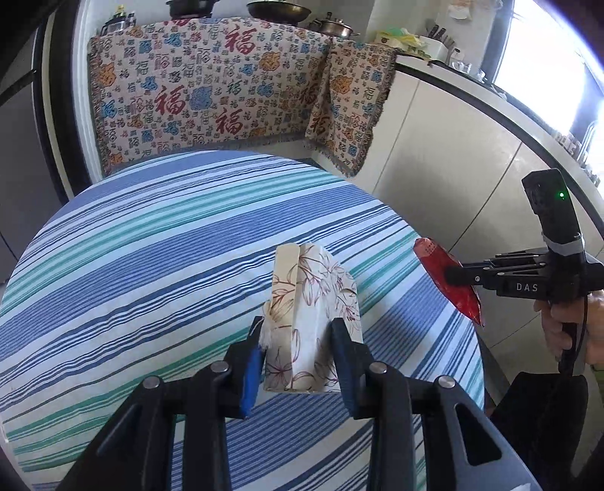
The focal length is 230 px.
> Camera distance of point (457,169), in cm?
58.8 cm
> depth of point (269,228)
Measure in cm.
27.8 cm
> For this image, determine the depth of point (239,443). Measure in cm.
12.8 cm
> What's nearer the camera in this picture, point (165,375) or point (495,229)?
point (165,375)
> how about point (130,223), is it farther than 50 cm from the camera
no
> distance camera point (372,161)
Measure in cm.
88.0 cm
